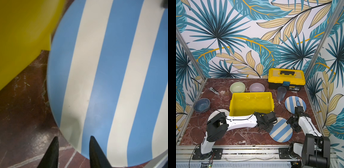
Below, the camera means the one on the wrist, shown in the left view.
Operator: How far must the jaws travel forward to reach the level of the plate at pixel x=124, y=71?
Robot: 1.8in or so.
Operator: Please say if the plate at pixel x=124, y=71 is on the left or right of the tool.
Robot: Right, judging by the image.
